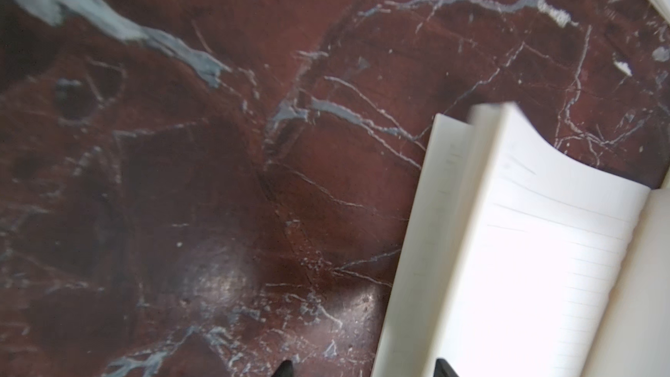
**With pixel x increasing to the right, is the notebook @ column 522, row 269's x-coordinate minus the image centre's x negative or positive?
Options: negative | positive**
positive

**Suppose the right side of the image were blacked out. Would the page @ column 555, row 213 be hidden?
Options: yes | no**
yes

**After a vertical flip of this frame, where would the notebook @ column 522, row 269 appear: right or left?
Options: right | left**
right

**After spinning the image half a turn, is the page @ column 555, row 213 on the right-hand side?
Options: no | yes**
no

